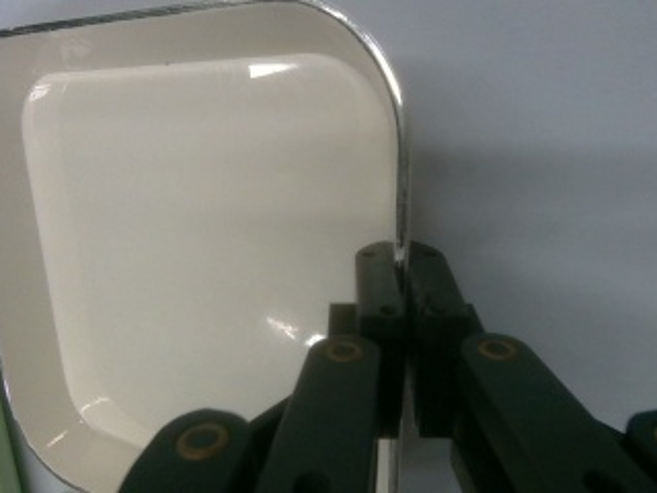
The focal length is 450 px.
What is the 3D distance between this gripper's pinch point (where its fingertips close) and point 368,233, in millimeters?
11

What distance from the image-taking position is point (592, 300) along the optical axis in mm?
118

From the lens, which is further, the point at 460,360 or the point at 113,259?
the point at 113,259

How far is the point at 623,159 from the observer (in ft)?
0.345

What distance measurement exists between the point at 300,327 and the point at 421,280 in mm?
60

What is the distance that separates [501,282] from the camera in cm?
12.4

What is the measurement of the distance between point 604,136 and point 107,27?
4.87 inches

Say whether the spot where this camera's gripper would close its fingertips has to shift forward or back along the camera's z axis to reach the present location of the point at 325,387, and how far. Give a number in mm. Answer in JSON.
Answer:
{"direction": "back", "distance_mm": 49}

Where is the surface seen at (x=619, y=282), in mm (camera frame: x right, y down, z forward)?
(78, 10, 115)

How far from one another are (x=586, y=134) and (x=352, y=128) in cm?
5.8

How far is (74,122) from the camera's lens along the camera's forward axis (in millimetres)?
139

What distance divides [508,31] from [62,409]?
0.661 ft

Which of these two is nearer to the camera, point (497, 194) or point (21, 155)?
point (497, 194)

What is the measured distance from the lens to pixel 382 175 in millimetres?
106

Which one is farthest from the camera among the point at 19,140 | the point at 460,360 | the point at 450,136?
the point at 19,140

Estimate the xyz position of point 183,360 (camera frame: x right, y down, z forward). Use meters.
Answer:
(-0.051, 0.040, 0.161)

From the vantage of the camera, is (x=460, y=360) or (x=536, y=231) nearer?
(x=460, y=360)

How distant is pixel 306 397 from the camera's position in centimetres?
6.1

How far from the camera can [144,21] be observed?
0.103 meters

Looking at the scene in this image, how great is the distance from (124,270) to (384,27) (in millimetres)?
113

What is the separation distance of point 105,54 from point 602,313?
0.497 feet

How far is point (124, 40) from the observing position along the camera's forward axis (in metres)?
0.115

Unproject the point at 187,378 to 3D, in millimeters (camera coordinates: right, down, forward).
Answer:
(-50, 48, 164)

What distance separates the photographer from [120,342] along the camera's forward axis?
0.550 ft

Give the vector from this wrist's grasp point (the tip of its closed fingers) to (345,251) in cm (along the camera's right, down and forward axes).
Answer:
(-1.1, -0.5, 0.8)

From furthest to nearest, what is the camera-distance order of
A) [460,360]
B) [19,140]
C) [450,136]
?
[19,140]
[450,136]
[460,360]

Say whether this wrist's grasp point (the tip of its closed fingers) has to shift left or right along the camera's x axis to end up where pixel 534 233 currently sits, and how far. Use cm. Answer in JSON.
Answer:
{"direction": "right", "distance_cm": 4.0}
